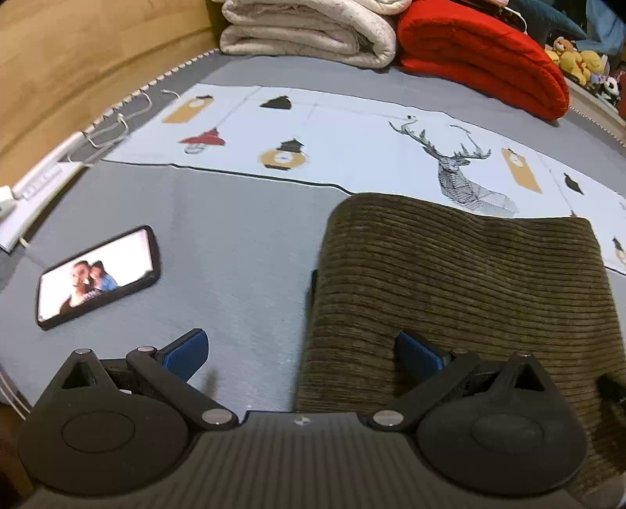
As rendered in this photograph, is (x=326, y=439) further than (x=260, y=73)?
No

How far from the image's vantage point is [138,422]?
53 mm

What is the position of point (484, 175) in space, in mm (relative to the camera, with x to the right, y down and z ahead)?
(272, -138, 376)

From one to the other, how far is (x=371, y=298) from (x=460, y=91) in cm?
76.8

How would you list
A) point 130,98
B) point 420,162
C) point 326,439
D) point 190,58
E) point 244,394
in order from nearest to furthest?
point 326,439
point 244,394
point 420,162
point 130,98
point 190,58

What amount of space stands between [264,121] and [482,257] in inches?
15.40

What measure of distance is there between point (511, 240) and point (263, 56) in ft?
2.823

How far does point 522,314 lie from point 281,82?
0.630 metres

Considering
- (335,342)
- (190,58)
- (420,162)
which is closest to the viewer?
(335,342)

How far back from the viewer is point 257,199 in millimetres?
323

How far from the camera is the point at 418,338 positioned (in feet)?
0.410

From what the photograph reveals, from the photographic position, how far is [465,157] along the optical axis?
40.2 cm

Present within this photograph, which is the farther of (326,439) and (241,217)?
(241,217)

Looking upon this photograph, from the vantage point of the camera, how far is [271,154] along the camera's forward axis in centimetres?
37.8

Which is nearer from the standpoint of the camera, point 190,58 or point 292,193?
point 292,193

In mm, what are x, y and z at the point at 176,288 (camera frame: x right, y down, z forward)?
(-121, 21, 255)

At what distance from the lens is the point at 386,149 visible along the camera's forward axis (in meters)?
0.396

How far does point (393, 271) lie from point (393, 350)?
0.051 m

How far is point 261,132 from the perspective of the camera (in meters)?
0.417

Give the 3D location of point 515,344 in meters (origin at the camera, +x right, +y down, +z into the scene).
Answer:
(0.153, 0.058, 0.170)

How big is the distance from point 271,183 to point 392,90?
0.438m

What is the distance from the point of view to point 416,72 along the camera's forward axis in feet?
2.170

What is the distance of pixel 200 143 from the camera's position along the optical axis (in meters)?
0.401
